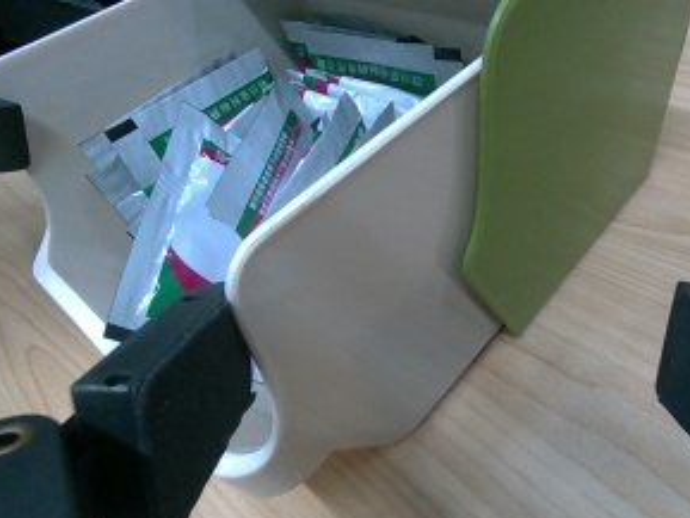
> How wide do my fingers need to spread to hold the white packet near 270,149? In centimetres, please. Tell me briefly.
1.8 cm
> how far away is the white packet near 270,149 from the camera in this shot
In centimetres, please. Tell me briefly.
Maybe 17.3 cm.
